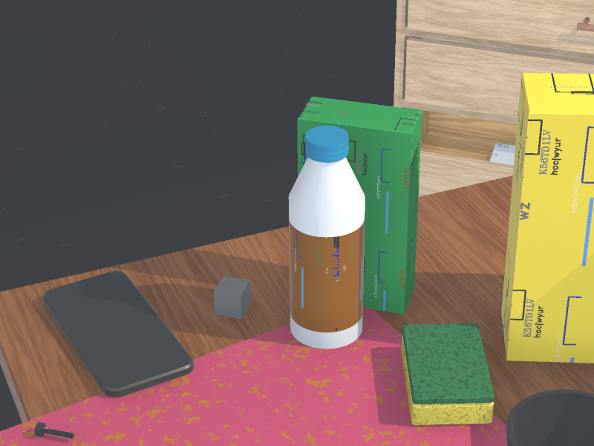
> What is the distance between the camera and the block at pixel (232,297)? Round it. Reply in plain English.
Roughly 105 centimetres.
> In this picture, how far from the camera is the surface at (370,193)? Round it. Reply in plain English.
About 101 centimetres from the camera.
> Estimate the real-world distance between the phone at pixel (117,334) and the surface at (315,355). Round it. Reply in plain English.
Approximately 15 centimetres.
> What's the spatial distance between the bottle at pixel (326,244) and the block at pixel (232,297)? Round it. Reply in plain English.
Close to 11 centimetres.
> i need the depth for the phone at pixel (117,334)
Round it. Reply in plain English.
It's roughly 102 centimetres from the lens.
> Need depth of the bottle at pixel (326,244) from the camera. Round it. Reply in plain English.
The camera is 97 centimetres from the bottle at pixel (326,244).
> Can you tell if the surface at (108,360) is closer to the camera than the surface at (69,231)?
yes
